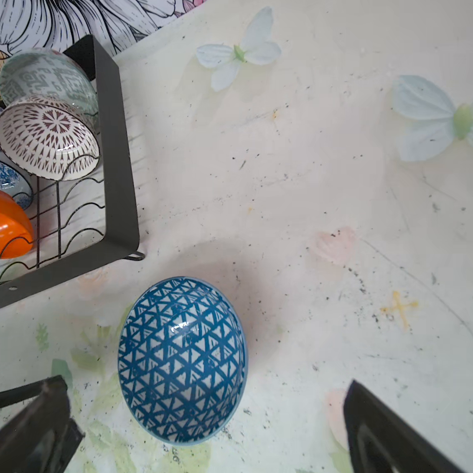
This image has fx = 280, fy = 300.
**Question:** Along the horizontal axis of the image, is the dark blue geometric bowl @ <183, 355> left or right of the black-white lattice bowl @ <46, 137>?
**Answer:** right

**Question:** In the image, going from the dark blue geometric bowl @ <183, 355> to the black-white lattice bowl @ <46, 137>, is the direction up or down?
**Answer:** up

